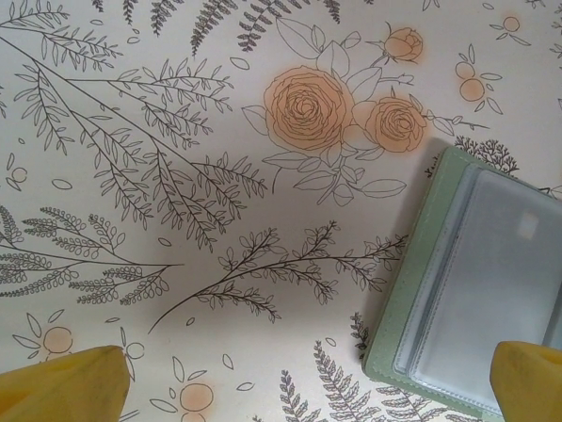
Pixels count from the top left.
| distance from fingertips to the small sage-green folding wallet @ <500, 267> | 10 centimeters |
